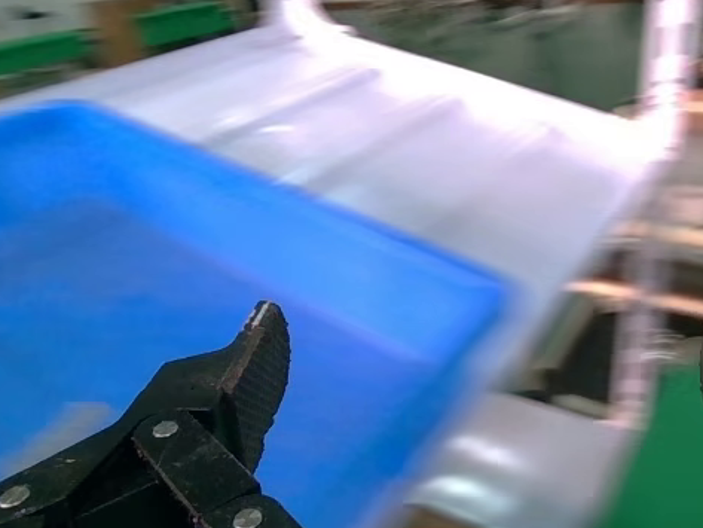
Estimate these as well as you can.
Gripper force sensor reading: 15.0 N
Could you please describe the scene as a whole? A black mechanical gripper finger is visible in the foreground, and a blue container with raised sides lies on a pale, reflective surface. The background is blurred and includes several green areas. Bright light reflects from the far part of the pale surface.
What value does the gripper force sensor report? The gripper force sensor reports 15.0 N.
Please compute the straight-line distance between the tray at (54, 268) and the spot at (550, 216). About 33.7 centimeters.
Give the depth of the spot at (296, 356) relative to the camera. About 36.5 centimeters.
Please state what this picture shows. The picture shows a black gripper finger above a blue, tray-like container resting on a pale, shiny surface.
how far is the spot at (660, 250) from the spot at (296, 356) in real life About 44.6 centimeters.
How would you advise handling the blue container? It should be grasped firmly by its rim and kept level while it is moved.
